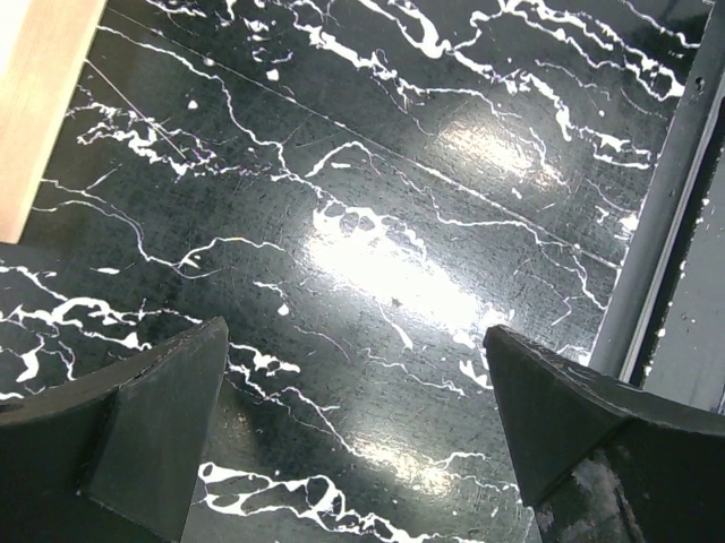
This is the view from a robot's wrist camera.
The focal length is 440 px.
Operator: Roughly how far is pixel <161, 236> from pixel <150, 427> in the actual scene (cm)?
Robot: 17.1cm.
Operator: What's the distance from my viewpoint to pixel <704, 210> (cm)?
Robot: 31.1cm.
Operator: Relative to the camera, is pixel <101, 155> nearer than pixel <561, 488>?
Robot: No.
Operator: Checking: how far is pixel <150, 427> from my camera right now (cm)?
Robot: 9.3cm.
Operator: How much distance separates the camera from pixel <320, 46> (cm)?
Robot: 26.2cm.
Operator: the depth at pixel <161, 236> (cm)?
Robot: 24.1cm.
